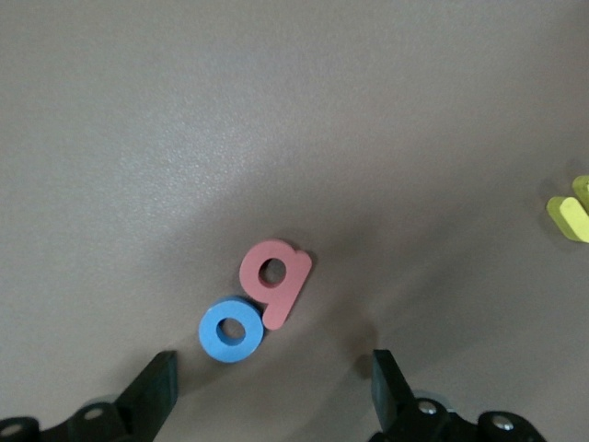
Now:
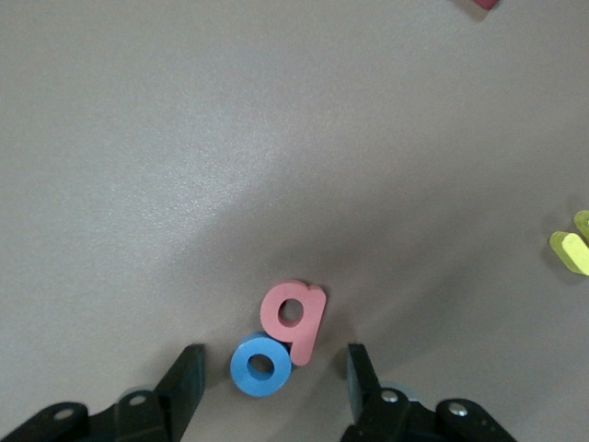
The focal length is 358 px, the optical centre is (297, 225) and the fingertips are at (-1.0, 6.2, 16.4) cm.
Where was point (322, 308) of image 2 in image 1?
[306, 273]
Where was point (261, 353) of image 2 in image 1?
[231, 317]
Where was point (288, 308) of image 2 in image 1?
[270, 269]
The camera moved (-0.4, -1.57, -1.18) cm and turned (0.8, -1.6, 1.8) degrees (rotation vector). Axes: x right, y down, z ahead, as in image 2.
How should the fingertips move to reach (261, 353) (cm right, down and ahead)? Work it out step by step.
In image 1: (231, 317)
Lens distortion: small
Without the rotation = (231, 317) rotated by (-0.8, 1.6, -1.8) degrees = (244, 324)
Disparity in y = 324 - 353 = -29 px
Pixels from centre = 324 - 225 = 99 px
Depth = (focal length * move down - pixels from centre * move ahead) / disparity = (358 * (-1.57) - 99 * (-1.18)) / (-29) = (-562.06 - (-116.82)) / (-29) = -445.24 / (-29) = 15.4 cm
Right of the camera = (x - centre x) * depth / focal length = (261 - 297) * 15.4 / 358 = -1.5 cm
Down from the camera = (y - centre y) * depth / focal length = (353 - 225) * 15.4 / 358 = 5.5 cm
From the fingertips = (right, down, depth) - fingertips = (-1.5, 5.5, 15.4) - (-1.0, 6.2, 16.4) = (-0.5, -0.7, -1.0) cm
Between the fingers? yes
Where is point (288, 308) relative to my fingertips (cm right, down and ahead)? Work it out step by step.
In image 1: (270, 269)
Lens distortion: small
Without the rotation = (270, 269) rotated by (-0.8, 1.6, -1.8) degrees = (281, 275)
Disparity in y = 275 - 308 = -33 px
Pixels from centre = 275 - 225 = 50 px
Depth = (focal length * move down - pixels from centre * move ahead) / disparity = (358 * (-1.57) - 50 * (-1.18)) / (-33) = (-562.06 - (-59)) / (-33) = -503.06 / (-33) = 15.2 cm
Right of the camera = (x - centre x) * depth / focal length = (288 - 297) * 15.2 / 358 = -0.4 cm
Down from the camera = (y - centre y) * depth / focal length = (308 - 225) * 15.2 / 358 = 3.5 cm
From the fingertips = (right, down, depth) - fingertips = (-0.4, 3.5, 15.2) - (-1.0, 6.2, 16.4) = (0.6, -2.7, -1.2) cm
Between the fingers? no
